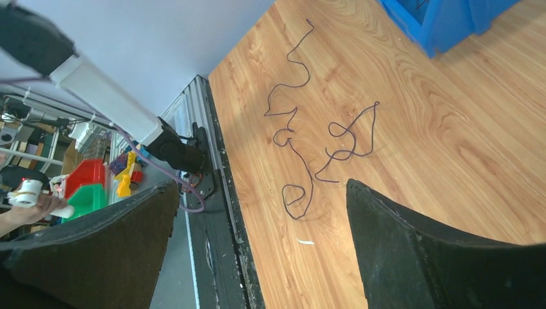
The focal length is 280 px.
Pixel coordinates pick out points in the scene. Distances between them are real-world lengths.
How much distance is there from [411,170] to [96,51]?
2.542ft

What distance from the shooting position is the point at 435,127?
351 millimetres

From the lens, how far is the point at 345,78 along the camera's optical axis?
47.0 centimetres

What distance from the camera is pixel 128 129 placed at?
20.24 inches

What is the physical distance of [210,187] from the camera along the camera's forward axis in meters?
0.616

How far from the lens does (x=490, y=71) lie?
330mm

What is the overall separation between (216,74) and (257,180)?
0.383 metres

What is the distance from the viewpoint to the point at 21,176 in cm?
76.0

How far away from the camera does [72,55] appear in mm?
416

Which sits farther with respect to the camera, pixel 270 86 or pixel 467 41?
pixel 270 86

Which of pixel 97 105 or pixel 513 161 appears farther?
pixel 97 105

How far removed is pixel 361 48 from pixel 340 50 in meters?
0.043

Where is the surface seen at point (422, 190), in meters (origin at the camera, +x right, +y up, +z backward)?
(0.188, -0.046, -0.340)

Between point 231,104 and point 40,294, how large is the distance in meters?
0.631

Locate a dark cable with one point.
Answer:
(297, 149)

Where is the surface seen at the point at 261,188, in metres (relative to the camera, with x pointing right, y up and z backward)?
(-0.016, -0.067, -0.523)

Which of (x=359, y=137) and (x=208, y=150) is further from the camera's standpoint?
(x=208, y=150)

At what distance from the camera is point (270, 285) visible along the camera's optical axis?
0.445m
